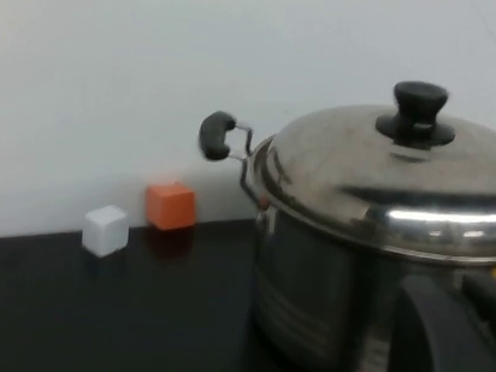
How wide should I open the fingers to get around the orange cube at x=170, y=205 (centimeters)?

roughly 4.9 cm

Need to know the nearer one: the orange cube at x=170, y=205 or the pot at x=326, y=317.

the pot

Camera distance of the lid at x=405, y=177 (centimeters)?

roughly 45.8 cm

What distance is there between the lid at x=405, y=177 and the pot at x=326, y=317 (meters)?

roughly 0.106 m

